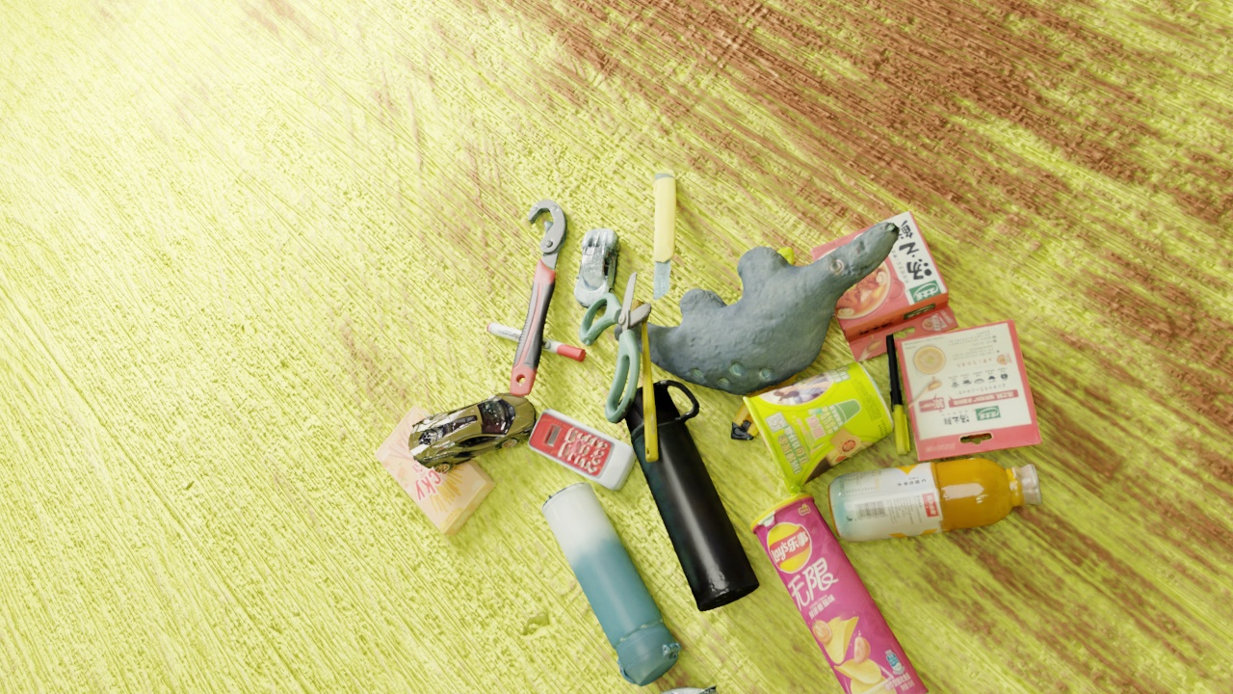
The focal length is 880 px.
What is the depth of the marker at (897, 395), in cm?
90.2
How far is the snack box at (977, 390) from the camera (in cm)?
87.3
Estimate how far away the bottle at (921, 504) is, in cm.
84.7
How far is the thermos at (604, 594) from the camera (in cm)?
95.4
